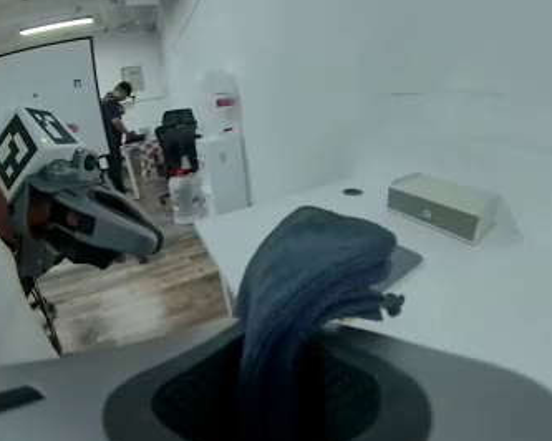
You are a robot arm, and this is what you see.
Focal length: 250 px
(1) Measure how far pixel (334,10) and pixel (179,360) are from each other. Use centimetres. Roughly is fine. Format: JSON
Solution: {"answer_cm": 106}
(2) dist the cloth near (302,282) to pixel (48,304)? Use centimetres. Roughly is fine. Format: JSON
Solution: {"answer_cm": 192}
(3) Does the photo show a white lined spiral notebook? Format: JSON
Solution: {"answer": false}
